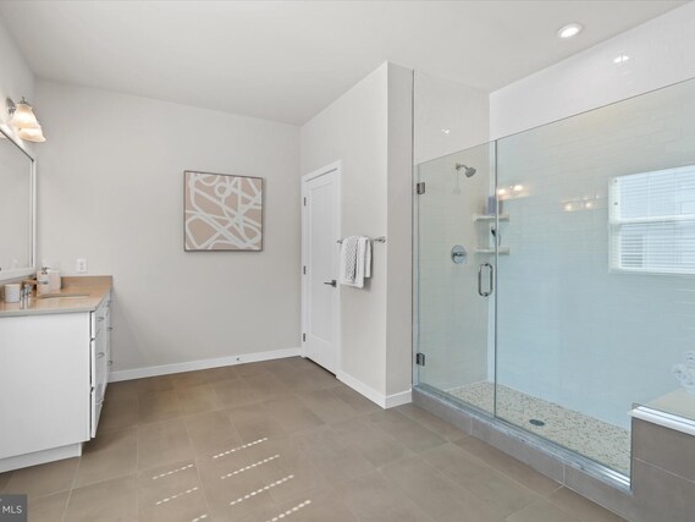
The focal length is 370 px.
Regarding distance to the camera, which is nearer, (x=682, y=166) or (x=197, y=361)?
(x=682, y=166)

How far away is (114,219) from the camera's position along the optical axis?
11.0 ft

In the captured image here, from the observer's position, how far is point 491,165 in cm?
307

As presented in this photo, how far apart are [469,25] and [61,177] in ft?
11.4

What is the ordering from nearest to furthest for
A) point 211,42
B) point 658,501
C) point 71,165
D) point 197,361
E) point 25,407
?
point 658,501 < point 25,407 < point 211,42 < point 71,165 < point 197,361

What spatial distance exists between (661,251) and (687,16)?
1.42 metres

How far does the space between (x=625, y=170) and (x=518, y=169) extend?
673mm

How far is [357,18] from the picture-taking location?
2.38 m

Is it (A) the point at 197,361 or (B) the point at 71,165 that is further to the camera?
(A) the point at 197,361

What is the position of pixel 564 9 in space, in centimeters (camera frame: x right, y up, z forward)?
(134, 156, 234)

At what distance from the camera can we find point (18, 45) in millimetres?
2573

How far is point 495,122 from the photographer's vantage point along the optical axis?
11.6 ft

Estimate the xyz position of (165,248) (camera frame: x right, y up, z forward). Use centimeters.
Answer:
(-181, 12, 358)

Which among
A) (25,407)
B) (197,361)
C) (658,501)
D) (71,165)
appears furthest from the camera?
(197,361)

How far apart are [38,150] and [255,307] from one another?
2.40 meters

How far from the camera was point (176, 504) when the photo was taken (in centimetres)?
178

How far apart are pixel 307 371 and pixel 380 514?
211cm

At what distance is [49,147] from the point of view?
3086 mm

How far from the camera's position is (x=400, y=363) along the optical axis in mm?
3011

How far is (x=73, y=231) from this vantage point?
318 cm

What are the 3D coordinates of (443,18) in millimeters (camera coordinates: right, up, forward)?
(619, 1559, 2403)

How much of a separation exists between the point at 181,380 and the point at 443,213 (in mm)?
2843

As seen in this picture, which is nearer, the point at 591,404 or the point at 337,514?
the point at 337,514
